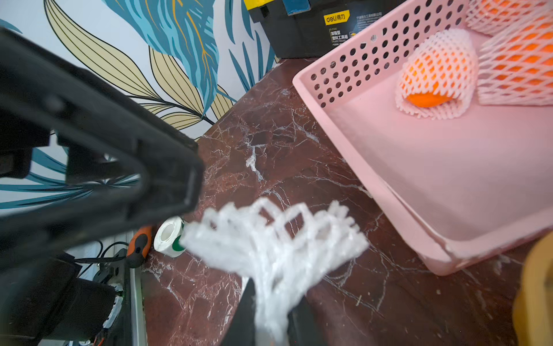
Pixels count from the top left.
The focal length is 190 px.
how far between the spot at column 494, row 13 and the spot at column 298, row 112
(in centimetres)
26.4 cm

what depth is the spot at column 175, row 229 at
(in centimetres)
29.8 cm

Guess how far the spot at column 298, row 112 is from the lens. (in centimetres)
36.7 cm

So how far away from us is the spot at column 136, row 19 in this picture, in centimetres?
41.1 cm

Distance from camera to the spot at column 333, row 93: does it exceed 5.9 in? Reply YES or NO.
YES

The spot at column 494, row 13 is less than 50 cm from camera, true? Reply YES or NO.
YES

